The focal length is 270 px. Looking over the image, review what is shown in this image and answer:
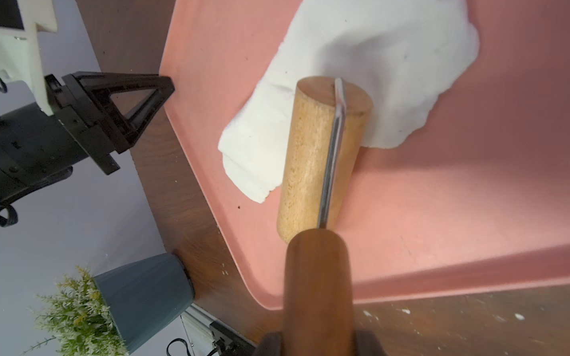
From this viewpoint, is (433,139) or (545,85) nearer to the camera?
(545,85)

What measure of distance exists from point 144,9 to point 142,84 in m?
0.098

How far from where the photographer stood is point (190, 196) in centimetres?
38.5

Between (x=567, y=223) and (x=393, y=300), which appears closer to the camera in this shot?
(x=567, y=223)

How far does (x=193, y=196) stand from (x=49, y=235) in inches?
15.47

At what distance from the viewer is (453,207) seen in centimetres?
13.2

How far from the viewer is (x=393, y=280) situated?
0.171 metres

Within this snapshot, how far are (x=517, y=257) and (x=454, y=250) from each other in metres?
0.027

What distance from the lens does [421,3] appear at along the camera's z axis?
0.378 ft

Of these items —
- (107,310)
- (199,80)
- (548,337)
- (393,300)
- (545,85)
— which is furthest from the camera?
(107,310)

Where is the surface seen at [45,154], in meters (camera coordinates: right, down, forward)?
(-0.209, -0.018, 0.250)

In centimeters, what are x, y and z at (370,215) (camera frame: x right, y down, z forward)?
(5.6, 2.3, 16.9)

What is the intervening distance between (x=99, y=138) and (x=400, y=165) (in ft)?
0.856

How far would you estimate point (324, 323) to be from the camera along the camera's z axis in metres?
0.074

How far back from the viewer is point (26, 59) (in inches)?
8.73

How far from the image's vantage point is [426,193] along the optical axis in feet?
0.457

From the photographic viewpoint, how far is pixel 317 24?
0.149 meters

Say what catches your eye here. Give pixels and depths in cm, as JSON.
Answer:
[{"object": "dough", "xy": [368, 48], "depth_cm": 13.6}, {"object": "wooden roller", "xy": [321, 152], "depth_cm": 12.1}]
